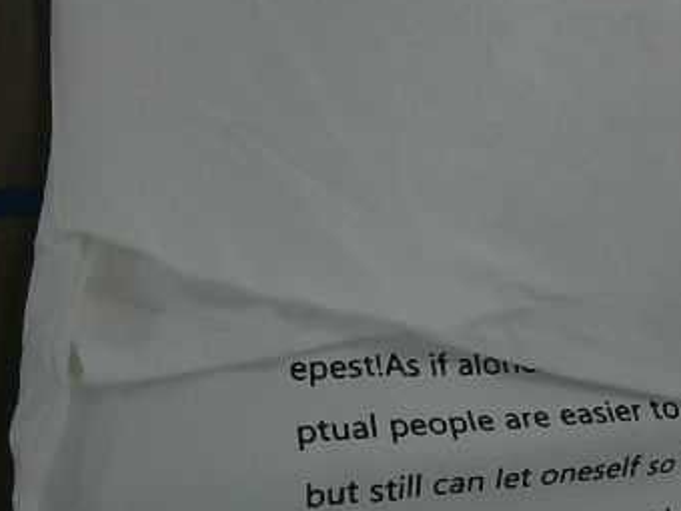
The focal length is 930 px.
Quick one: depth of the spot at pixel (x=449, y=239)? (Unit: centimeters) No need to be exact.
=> 35
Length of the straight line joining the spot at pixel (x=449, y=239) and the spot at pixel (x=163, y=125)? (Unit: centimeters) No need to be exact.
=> 11
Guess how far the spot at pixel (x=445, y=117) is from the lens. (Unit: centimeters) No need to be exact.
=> 36
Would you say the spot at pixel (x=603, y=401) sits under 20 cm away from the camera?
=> no
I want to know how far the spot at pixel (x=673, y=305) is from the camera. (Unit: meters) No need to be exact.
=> 0.37
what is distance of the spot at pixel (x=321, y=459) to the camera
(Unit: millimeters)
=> 318
